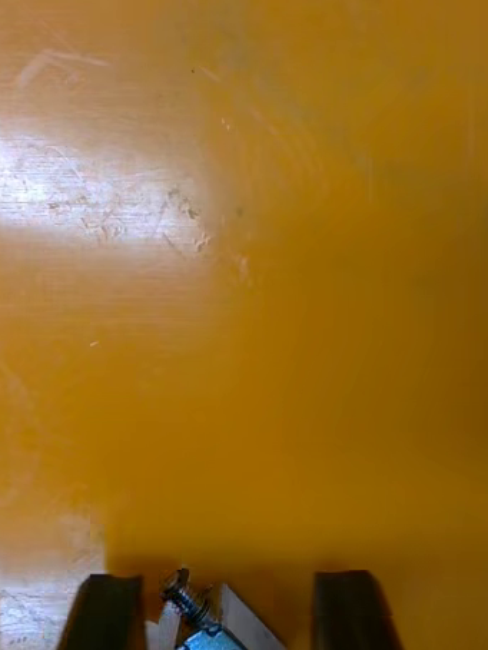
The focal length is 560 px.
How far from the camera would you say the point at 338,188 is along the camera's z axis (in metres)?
0.091

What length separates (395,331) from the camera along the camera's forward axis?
3.74 inches

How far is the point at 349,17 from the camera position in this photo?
86mm

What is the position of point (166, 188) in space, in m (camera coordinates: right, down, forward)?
(-0.013, -0.022, 0.091)

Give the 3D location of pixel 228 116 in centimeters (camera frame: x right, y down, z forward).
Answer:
(-0.2, -3.3, 8.9)

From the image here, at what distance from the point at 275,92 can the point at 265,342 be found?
40 millimetres

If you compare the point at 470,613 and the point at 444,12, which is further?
the point at 470,613

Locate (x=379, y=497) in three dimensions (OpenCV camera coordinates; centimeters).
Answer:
(2.4, 3.1, 10.1)

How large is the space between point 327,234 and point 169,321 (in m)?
0.030

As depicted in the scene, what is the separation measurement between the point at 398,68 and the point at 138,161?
43 millimetres

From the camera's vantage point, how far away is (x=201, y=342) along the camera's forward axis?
96mm

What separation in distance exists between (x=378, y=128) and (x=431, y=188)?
13 mm

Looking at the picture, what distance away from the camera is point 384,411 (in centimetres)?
9.8

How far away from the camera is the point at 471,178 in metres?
0.090

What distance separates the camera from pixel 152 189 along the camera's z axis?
0.091 meters

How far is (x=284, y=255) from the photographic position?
93 mm

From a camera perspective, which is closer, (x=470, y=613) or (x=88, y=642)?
(x=88, y=642)

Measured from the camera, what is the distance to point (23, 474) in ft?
0.331
